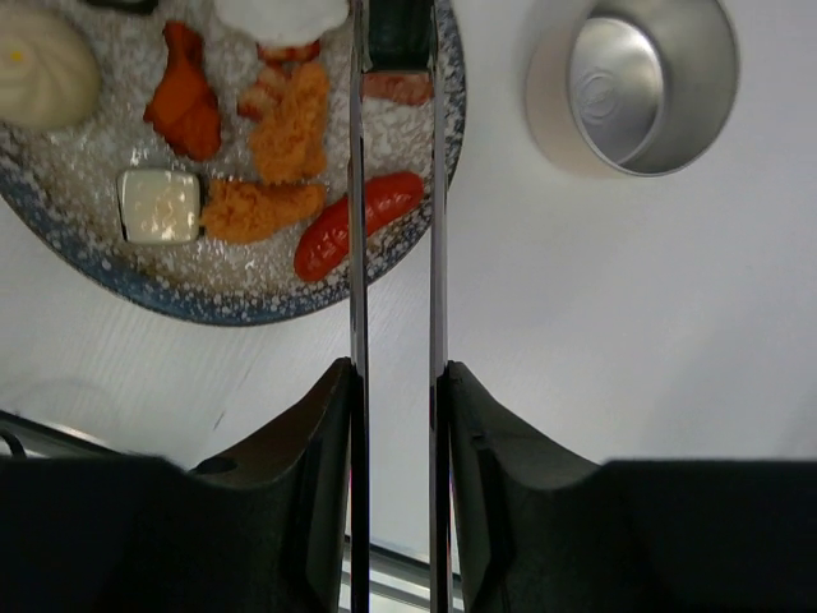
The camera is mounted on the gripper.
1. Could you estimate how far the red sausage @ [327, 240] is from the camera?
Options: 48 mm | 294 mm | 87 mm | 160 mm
294 mm
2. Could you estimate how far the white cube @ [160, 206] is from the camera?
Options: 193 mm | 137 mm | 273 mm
273 mm
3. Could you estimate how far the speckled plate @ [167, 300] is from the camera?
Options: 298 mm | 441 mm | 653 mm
298 mm
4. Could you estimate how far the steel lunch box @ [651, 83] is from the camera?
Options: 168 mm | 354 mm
354 mm
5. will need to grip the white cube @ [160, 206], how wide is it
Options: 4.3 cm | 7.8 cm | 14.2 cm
4.3 cm
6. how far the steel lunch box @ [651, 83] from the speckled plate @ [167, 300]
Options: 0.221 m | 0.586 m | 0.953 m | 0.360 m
0.360 m
